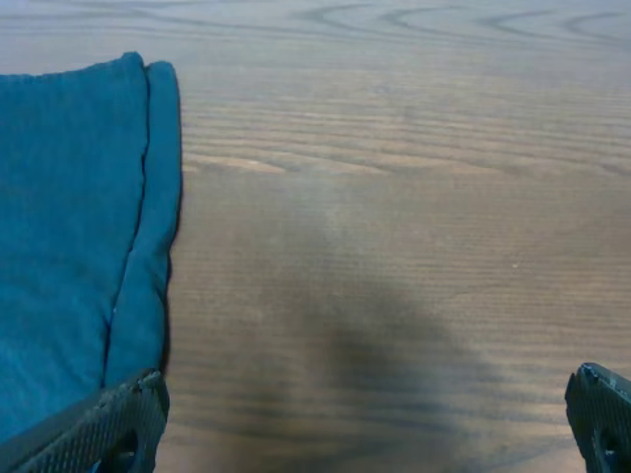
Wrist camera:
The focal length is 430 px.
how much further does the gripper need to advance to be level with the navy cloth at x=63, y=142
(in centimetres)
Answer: ~22.9 cm.
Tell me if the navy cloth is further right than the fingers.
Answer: Nope.
